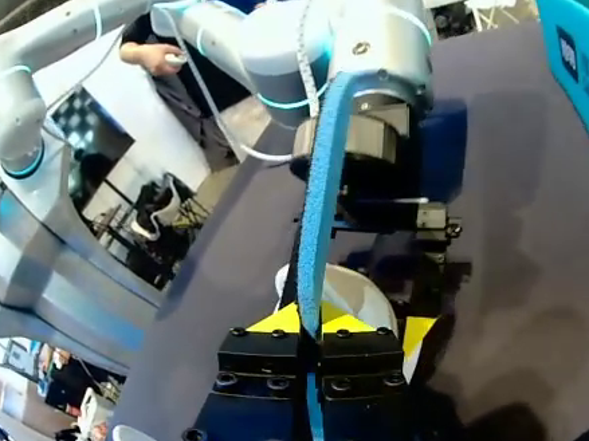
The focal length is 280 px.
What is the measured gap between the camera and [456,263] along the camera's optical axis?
0.213 meters

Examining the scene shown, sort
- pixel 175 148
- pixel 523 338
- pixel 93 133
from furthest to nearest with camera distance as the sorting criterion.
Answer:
1. pixel 175 148
2. pixel 93 133
3. pixel 523 338

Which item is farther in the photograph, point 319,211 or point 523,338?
point 523,338

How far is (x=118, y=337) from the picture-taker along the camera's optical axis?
0.620 m

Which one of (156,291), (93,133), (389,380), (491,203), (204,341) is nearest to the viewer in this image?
(389,380)

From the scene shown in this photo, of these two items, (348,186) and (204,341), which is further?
(204,341)

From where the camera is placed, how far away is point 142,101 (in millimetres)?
2555

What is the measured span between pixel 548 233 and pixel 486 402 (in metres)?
0.145

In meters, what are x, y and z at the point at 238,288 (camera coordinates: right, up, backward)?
(-0.077, -0.093, -0.371)

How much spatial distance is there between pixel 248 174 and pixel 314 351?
512 mm

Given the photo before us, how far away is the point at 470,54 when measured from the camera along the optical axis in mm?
378

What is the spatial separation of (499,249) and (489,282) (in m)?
0.031

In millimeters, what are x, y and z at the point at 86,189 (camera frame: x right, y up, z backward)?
(-1898, 234, -2051)

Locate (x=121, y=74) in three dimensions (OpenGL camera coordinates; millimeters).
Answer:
(-1885, 1497, -2300)

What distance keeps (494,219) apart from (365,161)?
0.161 meters

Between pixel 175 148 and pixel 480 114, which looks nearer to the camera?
pixel 480 114

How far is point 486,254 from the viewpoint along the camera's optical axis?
0.652 feet

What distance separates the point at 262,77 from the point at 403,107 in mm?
168

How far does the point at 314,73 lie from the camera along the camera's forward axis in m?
0.260

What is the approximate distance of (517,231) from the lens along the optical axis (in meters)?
0.188

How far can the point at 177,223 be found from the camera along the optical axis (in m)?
2.439

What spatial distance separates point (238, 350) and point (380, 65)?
20.2cm

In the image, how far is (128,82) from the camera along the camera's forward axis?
2380mm
